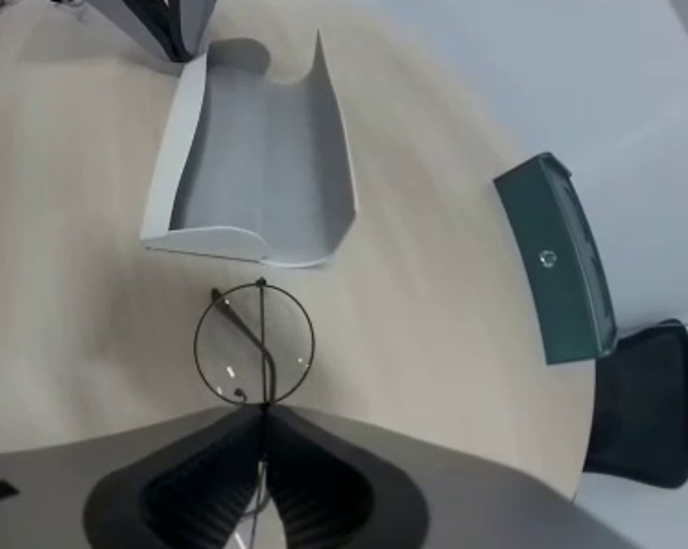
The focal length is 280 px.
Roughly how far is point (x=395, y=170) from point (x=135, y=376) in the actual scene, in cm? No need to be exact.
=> 24 cm.
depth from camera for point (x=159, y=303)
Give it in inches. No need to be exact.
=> 4 in.
